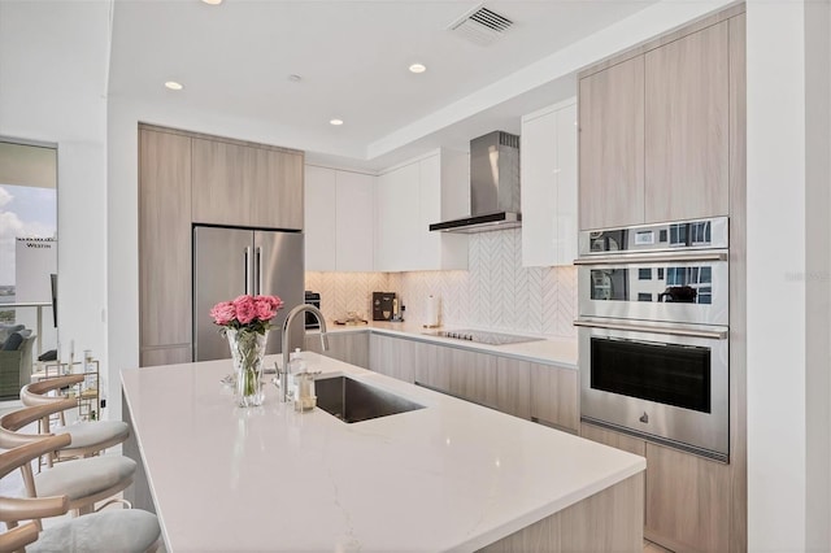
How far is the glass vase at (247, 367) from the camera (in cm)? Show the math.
Edges: (247, 331), (242, 406)
Actual span ≈ 28.2 cm
Apparent span = √((247 - 242)² + (406 - 331)²) = 75 px
Focal length ≈ 470 px
Distance = focal length × actual span / apparent span = 470 × 28.2 / 75 = 176.7 cm
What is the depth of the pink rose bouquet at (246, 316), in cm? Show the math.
Edges: (210, 312), (277, 313)
Actual span ≈ 25.3 cm
Apparent span = √((277 - 210)² + (313 - 312)²) = 67 px
Distance = focal length × actual span / apparent span = 470 × 25.3 / 67 = 177.5 cm
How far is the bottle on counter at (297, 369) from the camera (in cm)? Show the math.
Edges: (296, 347), (293, 400)
Actual span ≈ 20.8 cm
Apparent span = √((296 - 293)² + (400 - 347)²) = 53 px
Distance = focal length × actual span / apparent span = 470 × 20.8 / 53 = 184.5 cm
